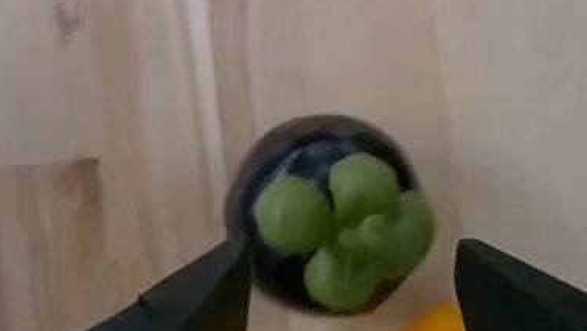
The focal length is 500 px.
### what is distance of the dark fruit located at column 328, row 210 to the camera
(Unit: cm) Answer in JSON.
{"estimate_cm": 12.4}

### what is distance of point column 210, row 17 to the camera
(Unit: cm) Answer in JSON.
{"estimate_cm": 18.9}

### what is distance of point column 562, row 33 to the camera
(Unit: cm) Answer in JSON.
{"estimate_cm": 20.8}

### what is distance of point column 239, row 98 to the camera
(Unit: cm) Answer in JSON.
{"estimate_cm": 18.8}

